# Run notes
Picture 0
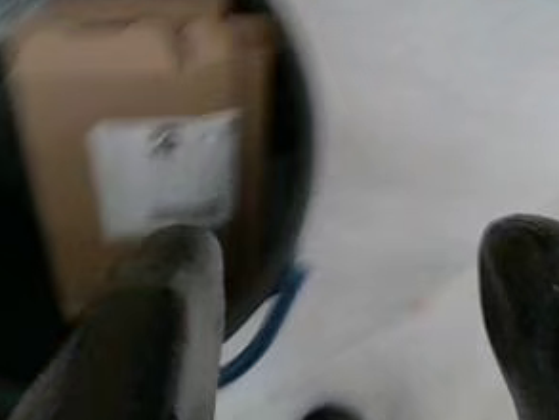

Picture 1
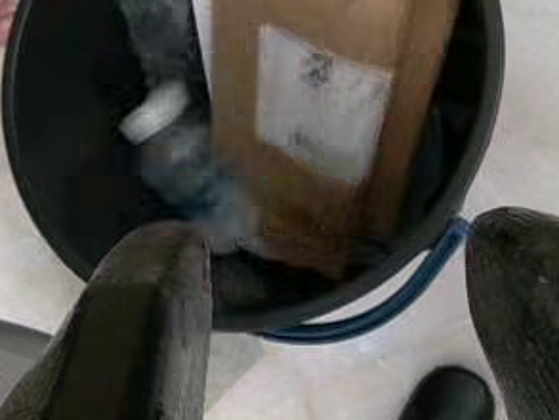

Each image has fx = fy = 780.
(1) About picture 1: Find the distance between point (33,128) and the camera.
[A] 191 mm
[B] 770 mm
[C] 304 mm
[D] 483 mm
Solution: D
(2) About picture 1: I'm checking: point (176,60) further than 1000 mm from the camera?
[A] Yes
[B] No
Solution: B
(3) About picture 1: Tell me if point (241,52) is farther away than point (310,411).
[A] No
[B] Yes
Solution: A
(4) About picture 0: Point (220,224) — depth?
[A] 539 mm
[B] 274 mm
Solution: A
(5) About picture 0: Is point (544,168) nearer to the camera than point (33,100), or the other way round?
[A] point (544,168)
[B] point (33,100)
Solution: B
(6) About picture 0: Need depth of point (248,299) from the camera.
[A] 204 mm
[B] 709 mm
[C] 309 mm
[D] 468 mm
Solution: D
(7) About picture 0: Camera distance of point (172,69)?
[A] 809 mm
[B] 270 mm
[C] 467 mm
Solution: C
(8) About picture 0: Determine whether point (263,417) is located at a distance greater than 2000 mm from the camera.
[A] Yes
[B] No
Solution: B
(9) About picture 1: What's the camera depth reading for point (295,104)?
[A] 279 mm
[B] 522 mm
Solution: B
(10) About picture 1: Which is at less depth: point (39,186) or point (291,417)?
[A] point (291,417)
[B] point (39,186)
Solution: B
